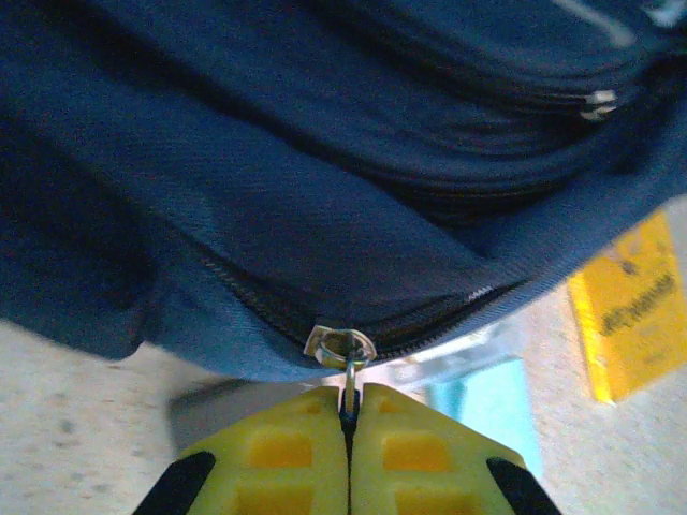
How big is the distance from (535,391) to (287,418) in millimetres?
272

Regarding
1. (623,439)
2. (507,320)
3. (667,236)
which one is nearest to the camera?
(507,320)

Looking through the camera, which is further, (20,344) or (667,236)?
(667,236)

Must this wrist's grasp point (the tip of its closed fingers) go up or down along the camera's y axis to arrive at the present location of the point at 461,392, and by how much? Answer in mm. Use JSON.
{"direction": "down", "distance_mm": 45}

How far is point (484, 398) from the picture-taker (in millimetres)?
253

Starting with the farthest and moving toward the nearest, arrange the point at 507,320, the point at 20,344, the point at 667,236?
the point at 667,236 > the point at 507,320 > the point at 20,344

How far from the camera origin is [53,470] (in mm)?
158

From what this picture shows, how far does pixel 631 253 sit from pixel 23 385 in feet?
1.413

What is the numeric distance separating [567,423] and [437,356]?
0.471 ft

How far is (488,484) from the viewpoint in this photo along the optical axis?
5.6 cm

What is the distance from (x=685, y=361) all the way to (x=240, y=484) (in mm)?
462

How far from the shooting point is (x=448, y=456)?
64mm

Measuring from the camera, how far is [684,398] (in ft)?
1.284

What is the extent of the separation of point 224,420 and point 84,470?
2.20 inches

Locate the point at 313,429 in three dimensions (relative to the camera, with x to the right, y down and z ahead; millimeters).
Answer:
(-5, 29, 71)

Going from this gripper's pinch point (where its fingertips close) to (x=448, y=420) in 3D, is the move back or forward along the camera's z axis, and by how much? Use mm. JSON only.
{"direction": "back", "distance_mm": 19}

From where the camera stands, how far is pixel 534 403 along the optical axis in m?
0.291

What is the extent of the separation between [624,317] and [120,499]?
1.218 ft

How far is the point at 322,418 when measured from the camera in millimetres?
74

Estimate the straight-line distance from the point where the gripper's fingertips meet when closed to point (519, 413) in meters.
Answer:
0.216

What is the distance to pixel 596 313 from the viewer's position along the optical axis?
0.327m

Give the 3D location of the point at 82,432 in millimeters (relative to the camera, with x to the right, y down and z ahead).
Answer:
(-104, 70, 164)

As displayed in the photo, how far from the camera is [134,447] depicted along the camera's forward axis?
0.172 m

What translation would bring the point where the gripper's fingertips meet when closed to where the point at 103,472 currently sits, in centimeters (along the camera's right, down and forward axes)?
(-9.7, 5.2, 7.3)

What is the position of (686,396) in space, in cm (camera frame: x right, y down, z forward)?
(32.7, 13.3, 39.4)

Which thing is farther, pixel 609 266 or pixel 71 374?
pixel 609 266
